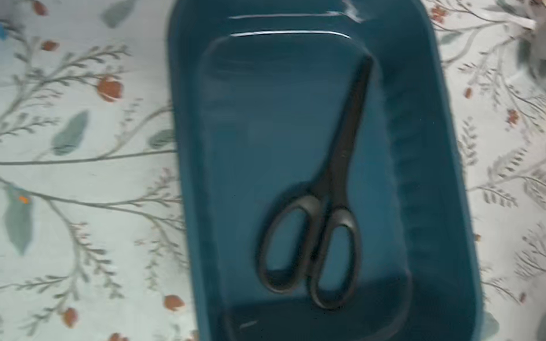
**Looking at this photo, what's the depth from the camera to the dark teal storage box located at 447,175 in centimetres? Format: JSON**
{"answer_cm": 24.2}

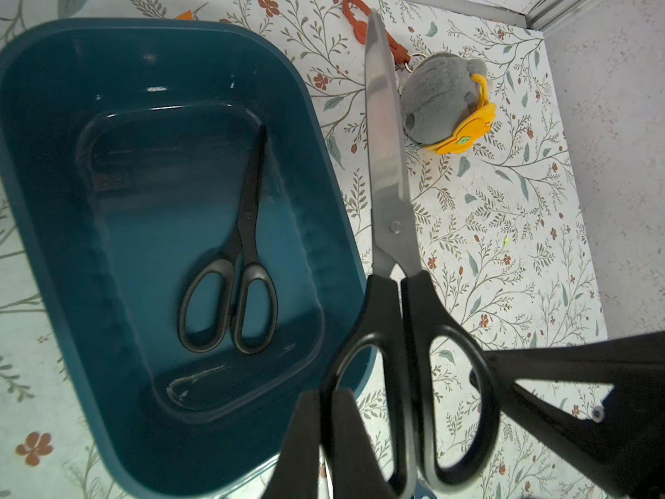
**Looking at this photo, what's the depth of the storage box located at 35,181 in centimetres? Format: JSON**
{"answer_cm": 14.7}

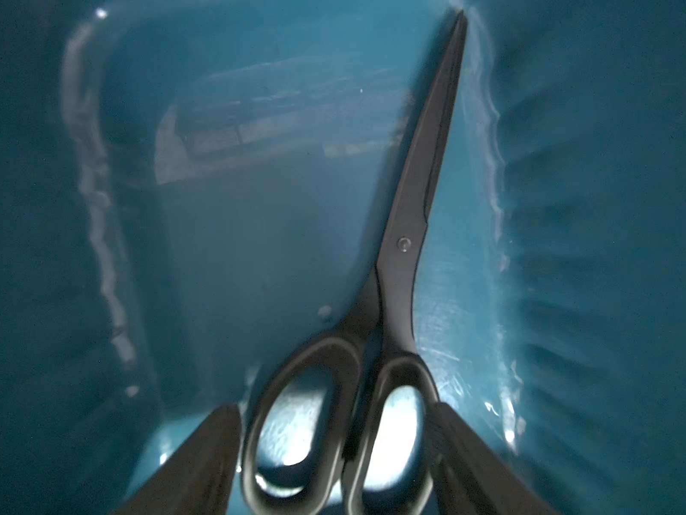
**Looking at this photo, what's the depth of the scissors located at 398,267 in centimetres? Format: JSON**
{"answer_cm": 10.8}

